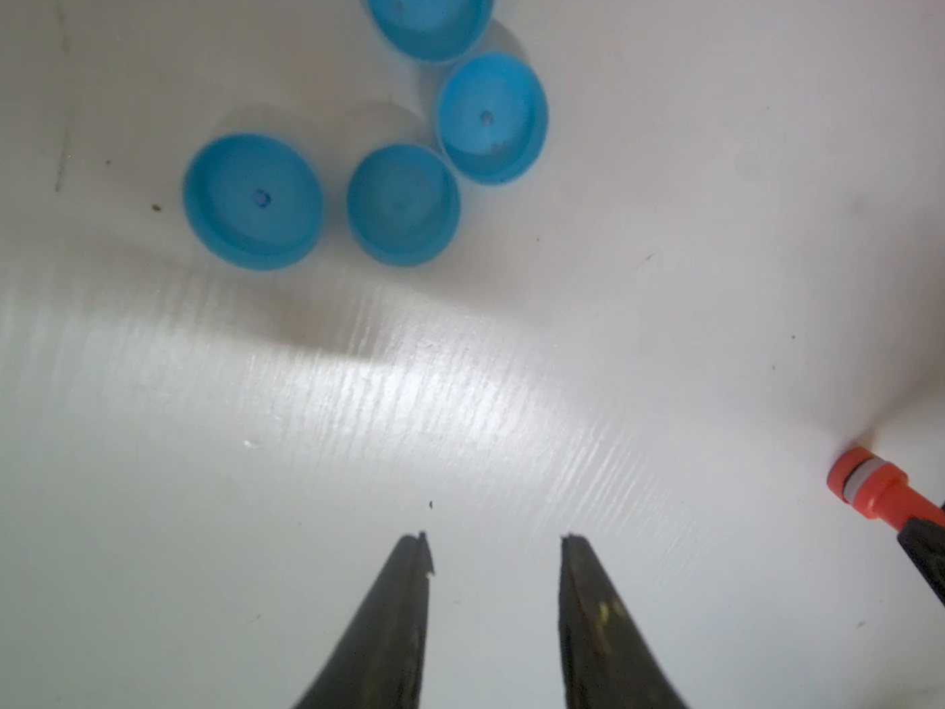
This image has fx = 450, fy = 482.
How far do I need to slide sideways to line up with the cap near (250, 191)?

left: 5.2 centimeters

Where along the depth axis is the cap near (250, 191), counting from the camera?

9.6 centimeters

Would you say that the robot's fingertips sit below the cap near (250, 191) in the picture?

yes

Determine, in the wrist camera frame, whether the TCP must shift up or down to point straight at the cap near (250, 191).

up

